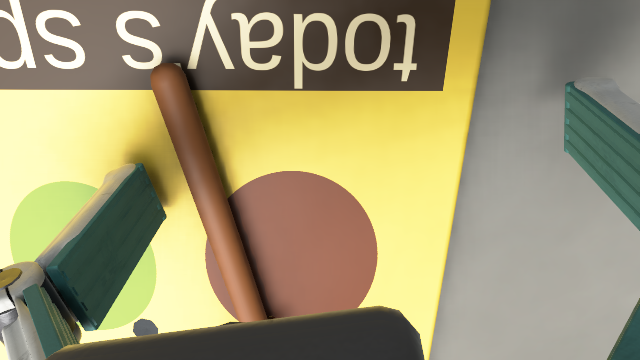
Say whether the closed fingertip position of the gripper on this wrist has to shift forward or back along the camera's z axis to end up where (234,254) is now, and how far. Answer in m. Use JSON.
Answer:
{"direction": "forward", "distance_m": 0.019}

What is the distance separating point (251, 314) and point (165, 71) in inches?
4.10

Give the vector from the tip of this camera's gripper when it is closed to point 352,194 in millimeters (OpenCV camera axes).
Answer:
(4, 15, 23)

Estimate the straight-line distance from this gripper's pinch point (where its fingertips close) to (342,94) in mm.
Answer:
22

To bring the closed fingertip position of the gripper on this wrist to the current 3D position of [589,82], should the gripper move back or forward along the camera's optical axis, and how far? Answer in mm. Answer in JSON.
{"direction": "back", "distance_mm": 25}

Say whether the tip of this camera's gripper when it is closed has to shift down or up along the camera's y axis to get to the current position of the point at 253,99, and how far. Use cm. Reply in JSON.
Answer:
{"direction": "up", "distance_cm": 2.0}

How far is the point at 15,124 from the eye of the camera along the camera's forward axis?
175mm

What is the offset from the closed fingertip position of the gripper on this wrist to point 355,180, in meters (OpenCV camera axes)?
(0.005, 0.009, 0.020)

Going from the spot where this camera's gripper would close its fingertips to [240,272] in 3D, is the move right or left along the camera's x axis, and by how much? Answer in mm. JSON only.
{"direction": "left", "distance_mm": 41}

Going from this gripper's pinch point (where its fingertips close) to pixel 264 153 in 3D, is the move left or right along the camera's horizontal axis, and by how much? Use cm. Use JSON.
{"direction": "left", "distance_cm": 3.0}

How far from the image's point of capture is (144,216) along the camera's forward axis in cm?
17.2

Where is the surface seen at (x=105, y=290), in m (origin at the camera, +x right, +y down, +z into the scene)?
(-0.064, 0.033, 0.146)

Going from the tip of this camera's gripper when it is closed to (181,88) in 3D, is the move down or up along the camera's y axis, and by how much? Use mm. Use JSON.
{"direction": "up", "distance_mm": 21}

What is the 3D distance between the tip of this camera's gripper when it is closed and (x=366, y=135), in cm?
1.6

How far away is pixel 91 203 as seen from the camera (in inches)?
6.09

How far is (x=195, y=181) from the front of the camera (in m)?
0.176

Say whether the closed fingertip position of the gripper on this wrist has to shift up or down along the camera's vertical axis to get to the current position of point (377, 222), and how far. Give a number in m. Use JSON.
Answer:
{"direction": "down", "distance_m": 0.026}

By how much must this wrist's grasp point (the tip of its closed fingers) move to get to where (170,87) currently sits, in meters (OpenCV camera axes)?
(-0.058, -0.021, -0.012)
